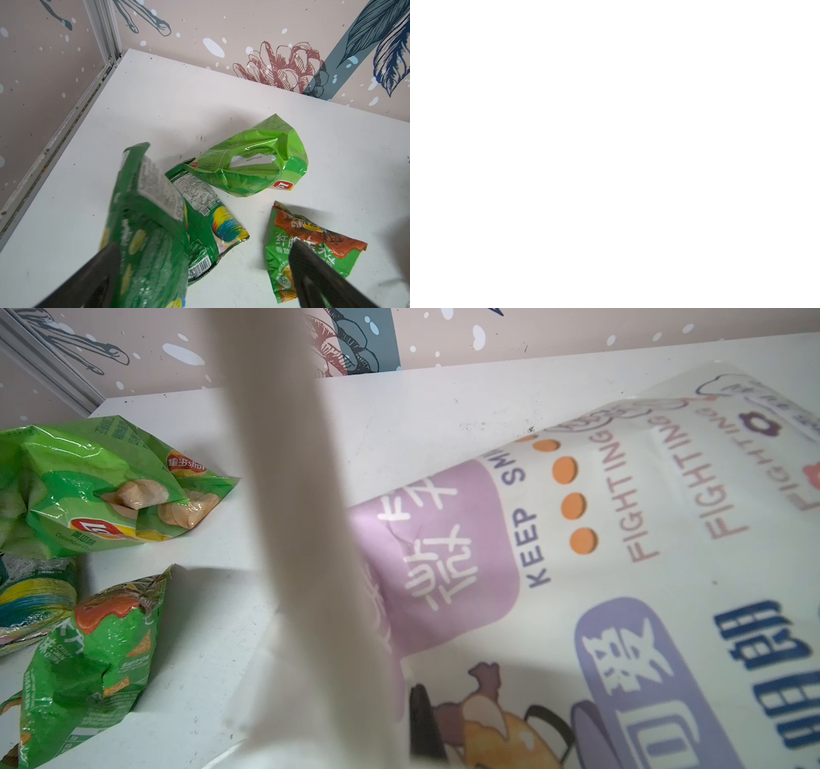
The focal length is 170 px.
I'm wondering how far the bright green packet @ x=249, y=162 is from the rainbow-print packet @ x=207, y=221. Tell me briefly.
=> Straight line: 100mm.
Is the bright green packet @ x=249, y=162 in excess of 500mm from the lens?
=> no
How far is it from pixel x=110, y=101 over to pixel x=117, y=245? Tell me briefly.
=> I'd say 356mm.
With the rainbow-print packet @ x=207, y=221 as zero, what's the depth of pixel x=227, y=94? Tell me briefly.
=> That's about 190mm.
Estimate the distance between the camera and pixel x=176, y=126. Tell me briefly.
=> I'd say 369mm.
Can you tell me which is farther away, pixel x=391, y=161 or pixel x=110, y=101? Tell me briefly.
=> Pixel x=391, y=161 is further.
